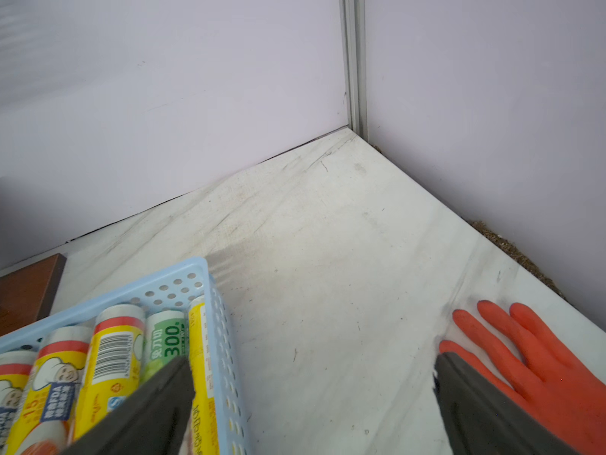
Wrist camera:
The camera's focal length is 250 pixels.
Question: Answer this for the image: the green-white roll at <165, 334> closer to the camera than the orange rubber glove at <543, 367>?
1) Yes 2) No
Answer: 2

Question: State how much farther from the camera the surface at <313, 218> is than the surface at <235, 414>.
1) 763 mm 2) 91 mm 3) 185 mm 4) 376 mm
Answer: 3

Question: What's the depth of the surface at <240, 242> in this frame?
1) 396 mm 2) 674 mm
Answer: 1

